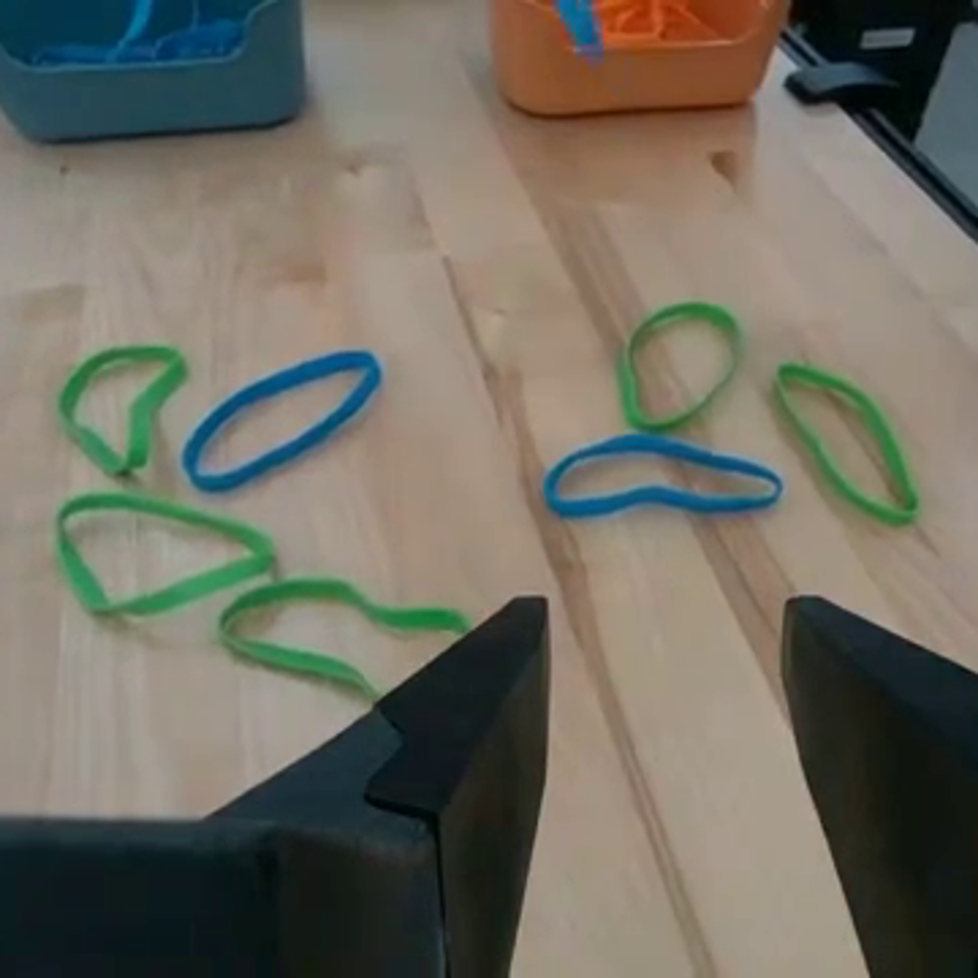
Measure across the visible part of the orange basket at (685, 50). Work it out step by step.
True size: about 13.6 cm
Edges: (493, 58), (767, 58)
Apparent size = 767 - 493 = 274 px
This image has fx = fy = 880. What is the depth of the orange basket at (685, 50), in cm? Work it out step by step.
Distance from the camera = focal length * true size / apparent size = 880 * 13.6 / 274 = 43.7 cm
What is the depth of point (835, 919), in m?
0.206
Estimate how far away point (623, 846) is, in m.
0.215
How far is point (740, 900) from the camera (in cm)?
20.8
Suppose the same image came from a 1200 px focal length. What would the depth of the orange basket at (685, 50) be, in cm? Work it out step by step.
Distance from the camera = focal length * true size / apparent size = 1200 * 13.6 / 274 = 59.6 cm
